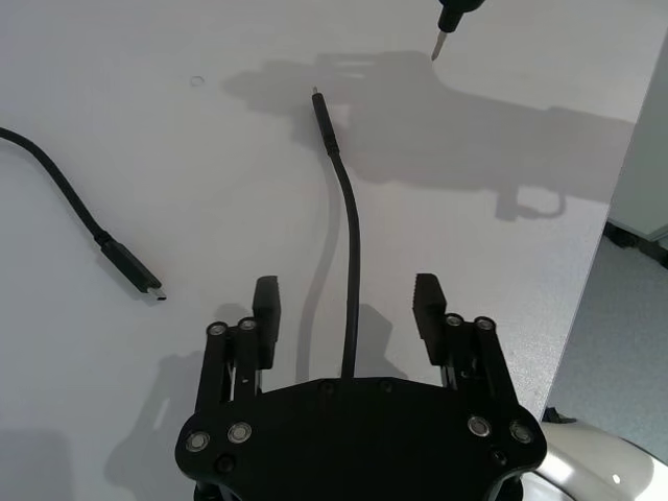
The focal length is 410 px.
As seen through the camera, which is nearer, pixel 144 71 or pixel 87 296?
pixel 87 296

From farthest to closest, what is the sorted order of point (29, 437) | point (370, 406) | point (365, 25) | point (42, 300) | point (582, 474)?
point (582, 474)
point (365, 25)
point (42, 300)
point (29, 437)
point (370, 406)

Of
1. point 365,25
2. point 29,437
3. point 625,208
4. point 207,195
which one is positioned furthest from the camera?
point 625,208

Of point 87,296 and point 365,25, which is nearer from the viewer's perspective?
point 87,296

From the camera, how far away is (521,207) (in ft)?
0.72

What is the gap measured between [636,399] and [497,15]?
127.0 cm

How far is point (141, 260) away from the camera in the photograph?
0.18 meters

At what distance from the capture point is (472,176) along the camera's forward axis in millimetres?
224

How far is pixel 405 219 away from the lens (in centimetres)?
20.9

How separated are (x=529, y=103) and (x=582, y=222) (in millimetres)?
82

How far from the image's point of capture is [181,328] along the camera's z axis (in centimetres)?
17.2

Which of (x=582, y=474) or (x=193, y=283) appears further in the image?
(x=582, y=474)

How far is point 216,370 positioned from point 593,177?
227mm

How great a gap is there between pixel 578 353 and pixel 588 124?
113.9 centimetres

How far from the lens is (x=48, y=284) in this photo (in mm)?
173

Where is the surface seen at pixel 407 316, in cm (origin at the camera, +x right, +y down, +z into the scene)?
(3.4, 3.0, 18.9)

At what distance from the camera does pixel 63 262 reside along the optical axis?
17.8 centimetres

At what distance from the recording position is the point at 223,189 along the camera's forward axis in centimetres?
20.3

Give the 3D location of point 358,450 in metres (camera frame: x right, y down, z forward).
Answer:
(0.006, 0.047, 0.097)

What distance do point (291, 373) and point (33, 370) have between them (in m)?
0.10

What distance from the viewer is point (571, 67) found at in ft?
0.87

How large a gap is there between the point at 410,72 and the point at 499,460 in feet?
0.73

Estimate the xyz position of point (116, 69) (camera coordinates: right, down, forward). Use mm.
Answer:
(-120, -101, 226)
